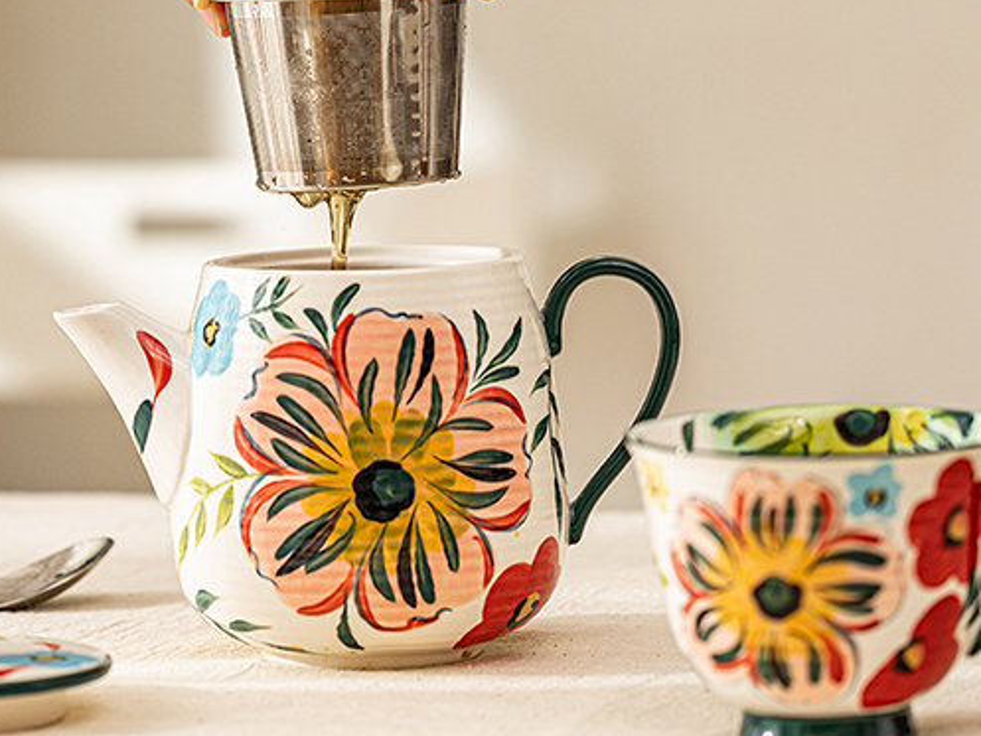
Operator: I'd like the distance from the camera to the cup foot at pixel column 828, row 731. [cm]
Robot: It's 83.5 cm away.
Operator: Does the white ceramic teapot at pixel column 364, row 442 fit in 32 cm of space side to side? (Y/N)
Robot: Y
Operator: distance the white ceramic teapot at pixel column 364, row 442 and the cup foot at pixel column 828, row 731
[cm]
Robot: My estimate is 19.2 cm.
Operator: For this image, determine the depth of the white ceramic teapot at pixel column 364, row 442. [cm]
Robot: About 94.1 cm from the camera.
